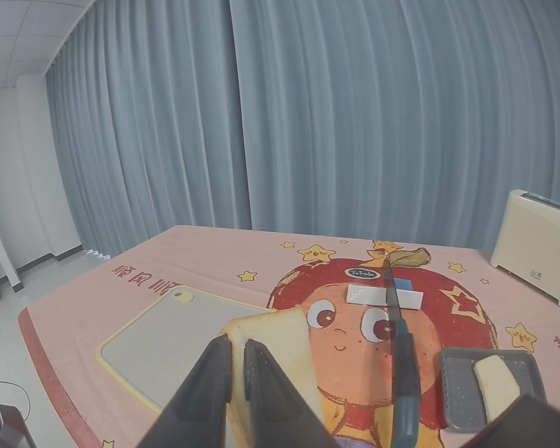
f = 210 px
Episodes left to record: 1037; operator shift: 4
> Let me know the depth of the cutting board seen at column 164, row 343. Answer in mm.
The cutting board seen at column 164, row 343 sits about 228 millimeters away.
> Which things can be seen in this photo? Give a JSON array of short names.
["slices of bread", "cutting board", "knife-like utensil with a dark handle", "gray tray", "cream-colored appliance", "blue curtains", "printed table cover", "gripper fingers"]
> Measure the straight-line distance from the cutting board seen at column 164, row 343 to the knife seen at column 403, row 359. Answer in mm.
It comes to 279 millimeters.
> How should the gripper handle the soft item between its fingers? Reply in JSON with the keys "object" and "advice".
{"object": "slice of bread", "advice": "Hold it with a light grip so it doesn't get squashed or torn."}
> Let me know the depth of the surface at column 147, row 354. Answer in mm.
Approximately 206 millimeters.
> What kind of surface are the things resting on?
They are on a table with a pink cover printed with stars and a red cartoon character.
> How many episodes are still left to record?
There are 1037 episodes left to record.
